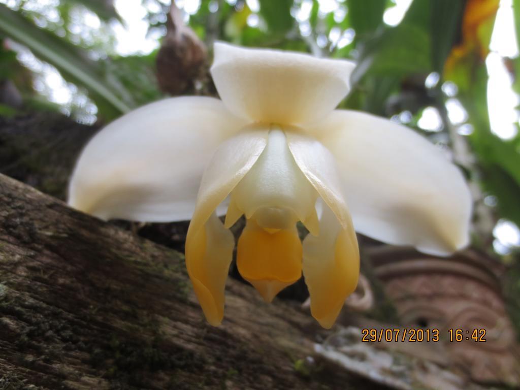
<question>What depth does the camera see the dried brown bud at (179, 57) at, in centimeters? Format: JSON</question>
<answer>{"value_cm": 22.9}</answer>
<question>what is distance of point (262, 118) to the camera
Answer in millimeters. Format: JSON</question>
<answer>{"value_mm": 174}</answer>
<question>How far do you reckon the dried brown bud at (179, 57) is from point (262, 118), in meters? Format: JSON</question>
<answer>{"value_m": 0.074}</answer>
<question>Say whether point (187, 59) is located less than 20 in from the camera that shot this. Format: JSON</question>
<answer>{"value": true}</answer>
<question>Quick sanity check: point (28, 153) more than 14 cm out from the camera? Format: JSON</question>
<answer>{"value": true}</answer>
